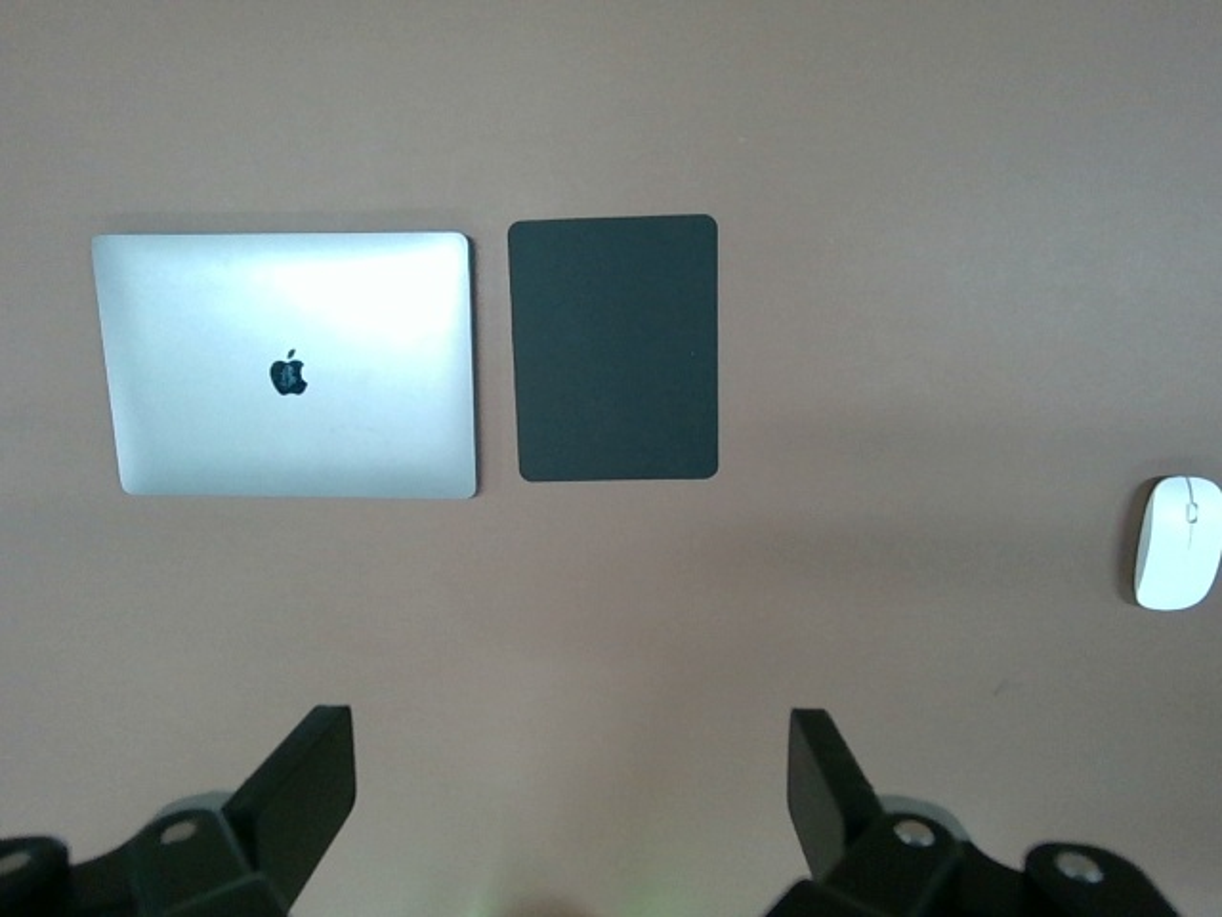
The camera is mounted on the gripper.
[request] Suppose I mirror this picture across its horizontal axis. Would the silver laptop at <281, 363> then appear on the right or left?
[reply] left
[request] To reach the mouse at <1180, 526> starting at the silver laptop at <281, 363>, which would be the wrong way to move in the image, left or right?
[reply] left
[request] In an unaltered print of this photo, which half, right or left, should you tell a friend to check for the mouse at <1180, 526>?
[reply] right
